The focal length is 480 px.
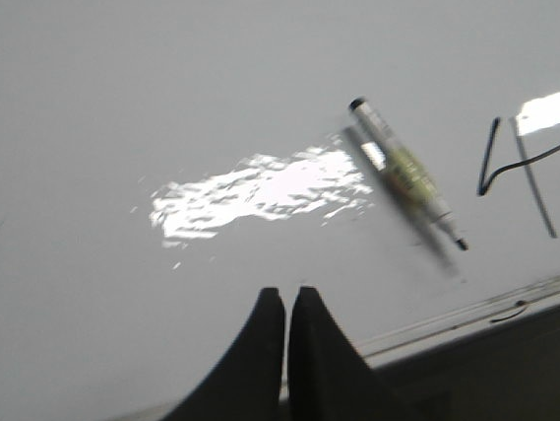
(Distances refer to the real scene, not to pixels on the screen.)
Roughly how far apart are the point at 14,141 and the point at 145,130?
0.080 meters

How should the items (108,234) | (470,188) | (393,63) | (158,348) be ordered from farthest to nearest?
(393,63), (470,188), (108,234), (158,348)

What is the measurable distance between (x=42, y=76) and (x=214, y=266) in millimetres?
182

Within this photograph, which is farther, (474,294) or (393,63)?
(393,63)

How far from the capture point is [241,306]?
290mm

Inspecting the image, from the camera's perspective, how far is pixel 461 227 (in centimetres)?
33.9

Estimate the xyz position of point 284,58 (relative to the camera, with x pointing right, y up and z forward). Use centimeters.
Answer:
(0.4, 12.1, 38.2)

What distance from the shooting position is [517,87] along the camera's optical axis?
1.353ft

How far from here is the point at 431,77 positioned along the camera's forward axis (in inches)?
15.78

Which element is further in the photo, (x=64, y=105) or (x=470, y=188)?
(x=470, y=188)

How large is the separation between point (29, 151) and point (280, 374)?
0.942 ft

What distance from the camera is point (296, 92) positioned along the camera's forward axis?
0.370 metres

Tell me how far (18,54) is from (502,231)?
0.363m

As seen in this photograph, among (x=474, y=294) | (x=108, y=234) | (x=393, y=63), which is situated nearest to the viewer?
(x=108, y=234)

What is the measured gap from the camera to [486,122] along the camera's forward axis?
1.276ft

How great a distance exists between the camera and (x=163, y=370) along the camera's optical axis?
0.267 metres

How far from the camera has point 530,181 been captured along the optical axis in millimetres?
368

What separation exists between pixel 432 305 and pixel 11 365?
240 mm

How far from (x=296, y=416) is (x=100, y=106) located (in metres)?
0.294

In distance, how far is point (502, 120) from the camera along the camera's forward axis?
392mm

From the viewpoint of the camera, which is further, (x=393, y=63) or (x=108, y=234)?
(x=393, y=63)

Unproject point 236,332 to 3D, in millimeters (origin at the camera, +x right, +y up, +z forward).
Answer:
(-25, -69, 282)

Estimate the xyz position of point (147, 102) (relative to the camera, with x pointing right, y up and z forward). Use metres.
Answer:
(-0.094, 0.077, 0.343)
